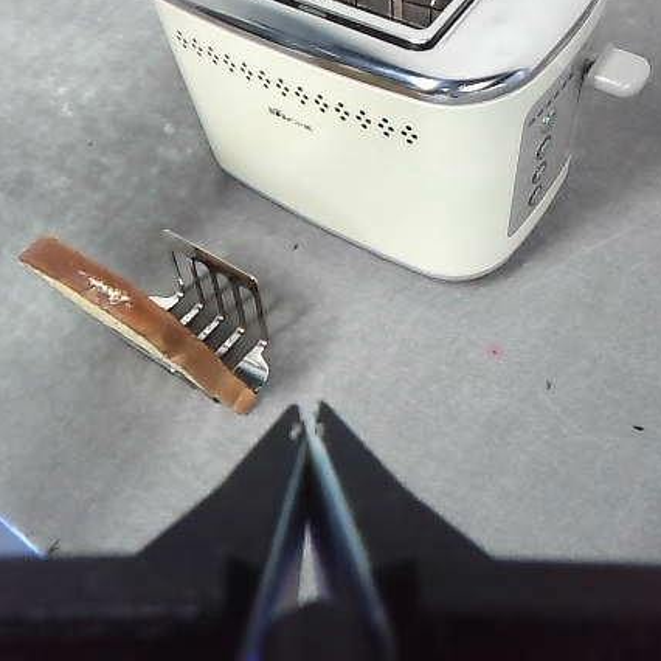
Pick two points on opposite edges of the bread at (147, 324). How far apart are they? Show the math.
Physical size ≈ 16.0 cm
Endpoints: (33, 245), (255, 398)
Apparent size = √((255 − 33)² + (398 − 245)²) = 270 px
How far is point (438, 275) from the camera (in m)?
0.451
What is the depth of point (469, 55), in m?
0.324
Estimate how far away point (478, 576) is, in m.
0.057
